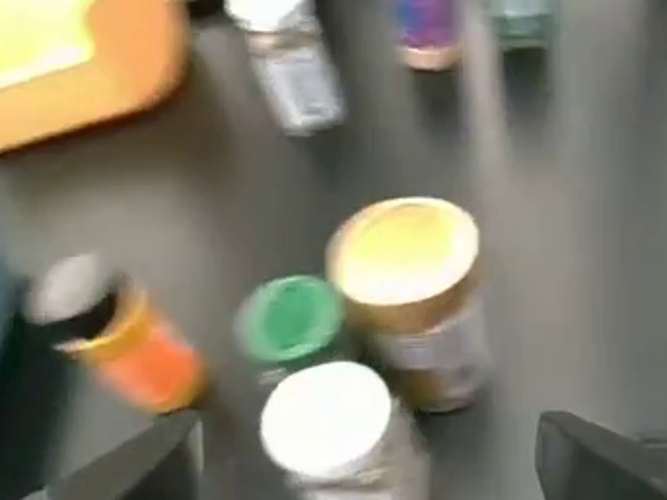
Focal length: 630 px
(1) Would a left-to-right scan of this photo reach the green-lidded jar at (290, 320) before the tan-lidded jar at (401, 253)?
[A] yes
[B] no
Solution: [A] yes
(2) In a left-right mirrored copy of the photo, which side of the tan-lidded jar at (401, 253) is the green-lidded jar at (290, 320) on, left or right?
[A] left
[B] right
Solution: [B] right
